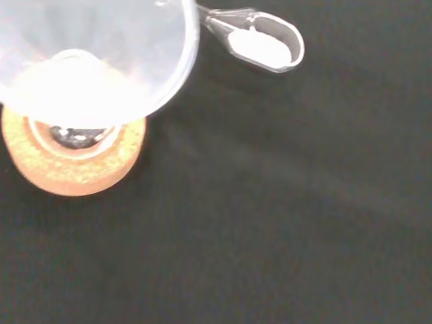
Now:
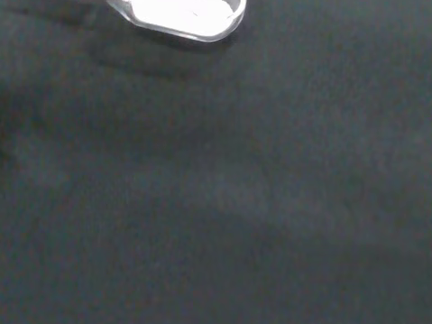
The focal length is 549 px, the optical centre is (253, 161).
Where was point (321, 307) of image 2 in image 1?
[334, 232]
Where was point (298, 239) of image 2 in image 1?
[323, 196]
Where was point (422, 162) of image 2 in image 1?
[387, 158]
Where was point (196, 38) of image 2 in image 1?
[267, 69]
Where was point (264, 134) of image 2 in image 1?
[306, 135]
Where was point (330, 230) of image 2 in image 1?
[340, 193]
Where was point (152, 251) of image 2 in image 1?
[249, 197]
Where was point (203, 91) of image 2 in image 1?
[272, 104]
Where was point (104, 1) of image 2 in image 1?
[210, 35]
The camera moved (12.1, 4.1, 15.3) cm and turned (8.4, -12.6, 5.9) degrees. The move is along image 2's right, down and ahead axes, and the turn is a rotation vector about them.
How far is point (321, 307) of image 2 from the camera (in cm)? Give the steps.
In image 1: (334, 232)
Lens distortion: small
With the camera's turn undone = (334, 232) rotated by (-8.4, 12.6, -5.9) degrees = (480, 307)
Parallax in x = 480 - 321 = 159 px
Pixels from centre = 480 - 253 = 227 px
Depth = (focal length * move right - pixels from centre * move ahead) / parallax = (549 * 12.1 - 227 * 15.3) / 159 = (6642.9 - 3473.1) / 159 = 3169.8 / 159 = 19.9 cm
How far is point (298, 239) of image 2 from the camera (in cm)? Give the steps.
In image 1: (323, 196)
Lens distortion: small
With the camera's turn undone = (323, 196) rotated by (-8.4, 12.6, -5.9) degrees = (462, 268)
Parallax in x = 462 - 298 = 164 px
Pixels from centre = 462 - 253 = 209 px
Depth = (focal length * move right - pixels from centre * move ahead) / parallax = (549 * 12.1 - 209 * 15.3) / 164 = (6642.9 - 3197.7) / 164 = 3445.2 / 164 = 21.0 cm
